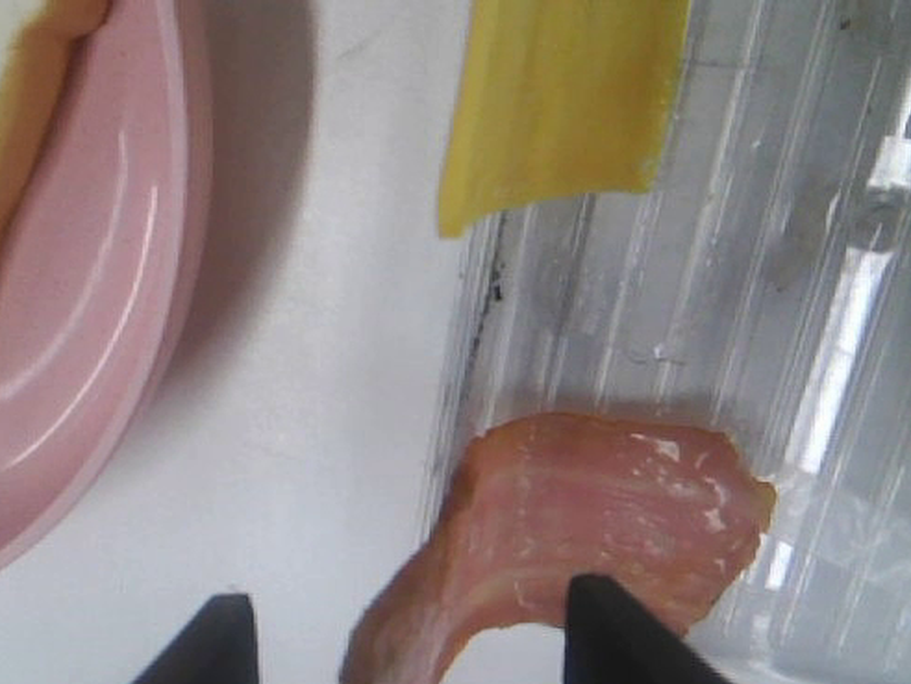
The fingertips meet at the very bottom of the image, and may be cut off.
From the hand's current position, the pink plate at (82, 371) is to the left.
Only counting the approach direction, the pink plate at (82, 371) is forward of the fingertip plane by 8.1 cm.
